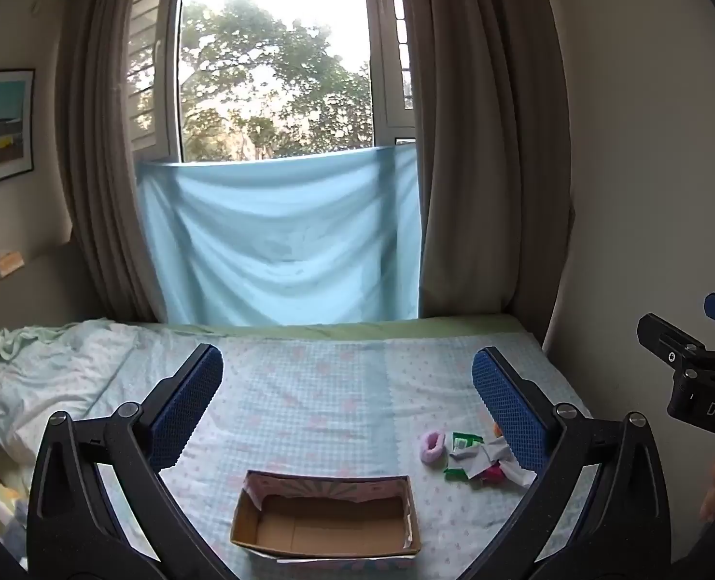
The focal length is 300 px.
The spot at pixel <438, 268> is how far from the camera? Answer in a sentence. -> It's roughly 1034mm from the lens.
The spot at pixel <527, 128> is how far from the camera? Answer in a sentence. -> It's roughly 781mm from the lens.
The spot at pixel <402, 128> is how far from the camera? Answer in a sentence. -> It's roughly 1010mm from the lens.
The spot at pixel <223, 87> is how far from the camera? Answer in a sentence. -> It's roughly 935mm from the lens.
